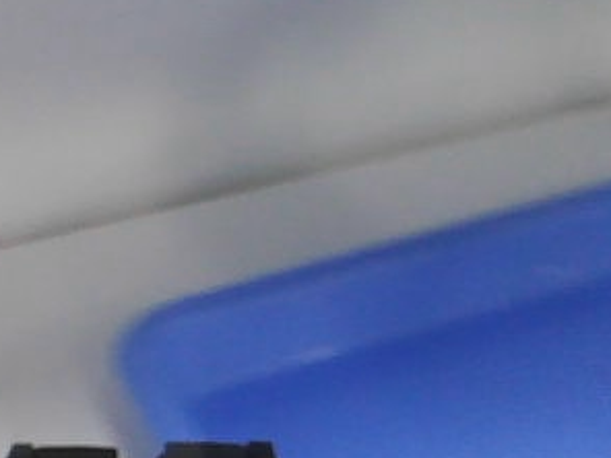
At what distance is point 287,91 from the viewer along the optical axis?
1.788ft

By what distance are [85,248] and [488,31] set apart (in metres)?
0.252

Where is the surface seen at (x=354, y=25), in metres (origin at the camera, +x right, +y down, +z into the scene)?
(0.024, -0.106, 0.546)

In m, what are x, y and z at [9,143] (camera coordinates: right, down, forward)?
(-0.145, -0.043, 0.487)

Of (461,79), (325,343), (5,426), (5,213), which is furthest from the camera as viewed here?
(461,79)

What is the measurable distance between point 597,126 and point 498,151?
6.2 cm

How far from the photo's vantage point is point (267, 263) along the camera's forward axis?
480mm

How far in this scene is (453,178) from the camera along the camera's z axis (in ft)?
1.809

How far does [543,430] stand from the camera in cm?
36.7

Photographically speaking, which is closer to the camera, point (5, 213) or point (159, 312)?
point (159, 312)

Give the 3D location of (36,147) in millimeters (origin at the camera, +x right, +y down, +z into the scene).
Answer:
(-133, -41, 495)

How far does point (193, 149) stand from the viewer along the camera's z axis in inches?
21.03

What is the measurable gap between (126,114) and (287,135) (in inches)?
3.65

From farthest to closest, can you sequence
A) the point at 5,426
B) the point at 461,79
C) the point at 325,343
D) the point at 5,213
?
1. the point at 461,79
2. the point at 5,213
3. the point at 325,343
4. the point at 5,426

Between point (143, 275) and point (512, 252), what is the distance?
16.4 cm

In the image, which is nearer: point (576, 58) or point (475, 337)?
point (475, 337)

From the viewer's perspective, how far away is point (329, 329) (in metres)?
0.406

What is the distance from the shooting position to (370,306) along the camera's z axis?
16.24 inches

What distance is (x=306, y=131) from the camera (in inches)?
22.04

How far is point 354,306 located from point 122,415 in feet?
0.331

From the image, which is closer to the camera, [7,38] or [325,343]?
[325,343]

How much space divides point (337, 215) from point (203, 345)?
155mm

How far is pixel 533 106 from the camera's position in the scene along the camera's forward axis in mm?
620
